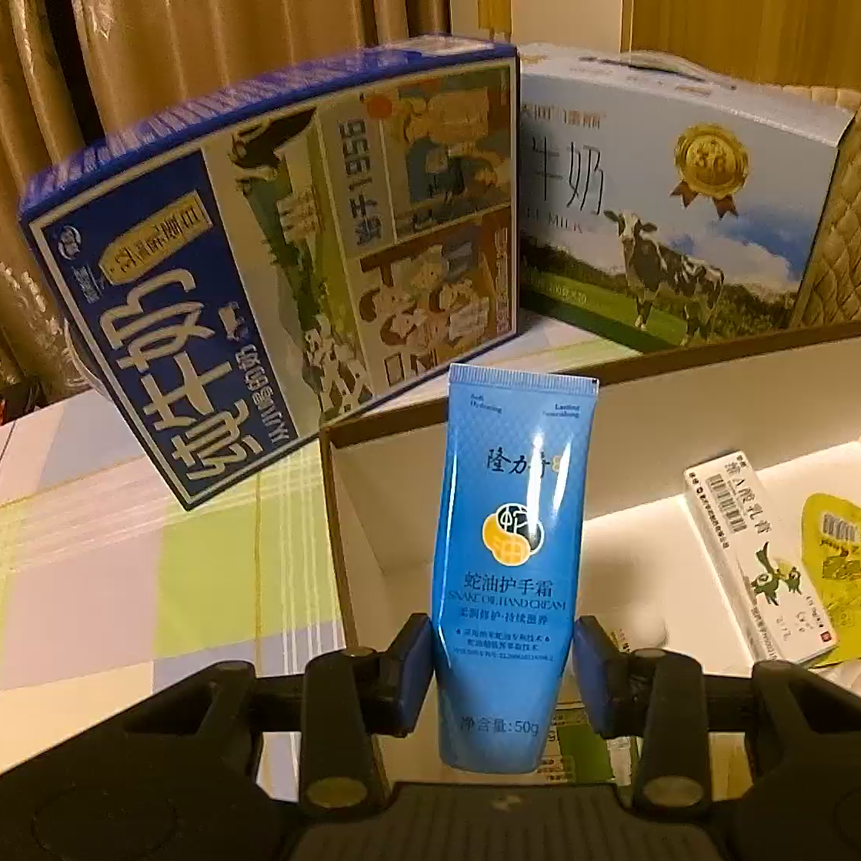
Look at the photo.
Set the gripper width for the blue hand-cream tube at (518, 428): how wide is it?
Around 39 mm
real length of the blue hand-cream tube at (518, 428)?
Around 114 mm
